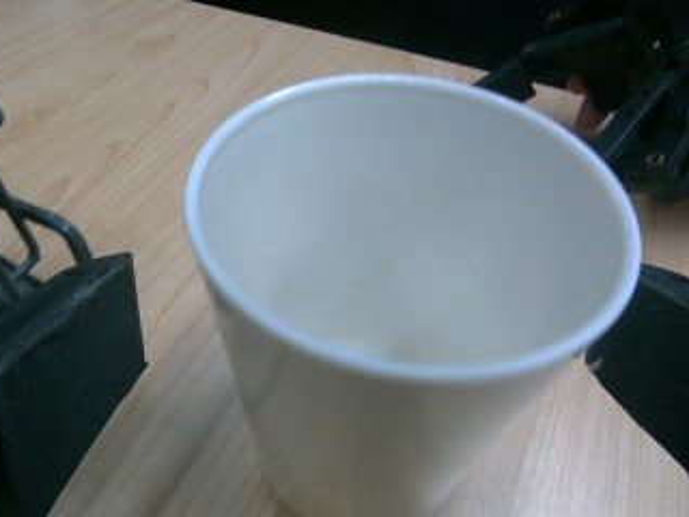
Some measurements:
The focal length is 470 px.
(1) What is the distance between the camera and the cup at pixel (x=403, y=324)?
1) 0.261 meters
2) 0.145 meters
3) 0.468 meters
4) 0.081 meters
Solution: 2
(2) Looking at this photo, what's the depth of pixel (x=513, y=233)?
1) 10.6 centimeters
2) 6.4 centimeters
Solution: 1
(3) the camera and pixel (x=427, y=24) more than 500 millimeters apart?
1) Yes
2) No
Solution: 1
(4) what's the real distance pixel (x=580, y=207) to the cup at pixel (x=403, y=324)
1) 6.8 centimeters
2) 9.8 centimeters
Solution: 1
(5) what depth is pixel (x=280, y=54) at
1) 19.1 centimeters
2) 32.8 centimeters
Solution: 2
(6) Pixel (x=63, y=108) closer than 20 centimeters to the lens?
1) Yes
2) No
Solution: 2
